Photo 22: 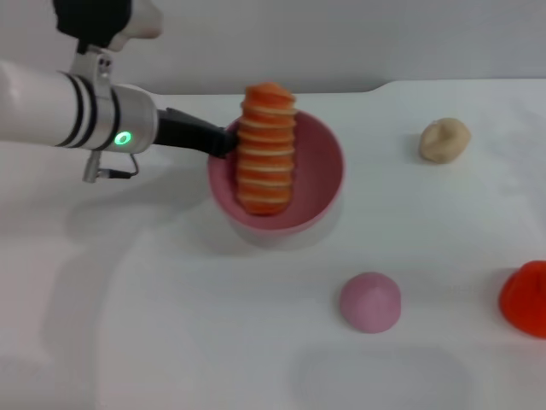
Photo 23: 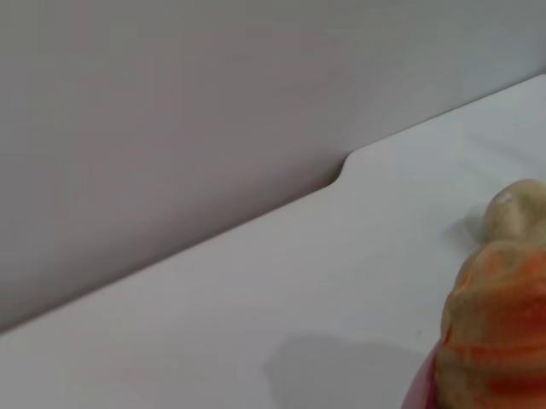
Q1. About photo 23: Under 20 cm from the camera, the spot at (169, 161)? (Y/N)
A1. N

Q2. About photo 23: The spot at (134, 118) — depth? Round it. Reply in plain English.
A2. About 29 cm from the camera.

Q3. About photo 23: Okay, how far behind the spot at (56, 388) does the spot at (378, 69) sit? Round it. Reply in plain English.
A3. The spot at (378, 69) is 14 cm farther back.

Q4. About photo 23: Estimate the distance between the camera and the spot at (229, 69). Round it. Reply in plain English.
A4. Depth: 32 cm.

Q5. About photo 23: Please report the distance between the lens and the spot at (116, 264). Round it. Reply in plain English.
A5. I'd say 36 cm.

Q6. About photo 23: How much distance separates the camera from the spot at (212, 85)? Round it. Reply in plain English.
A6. About 32 cm from the camera.

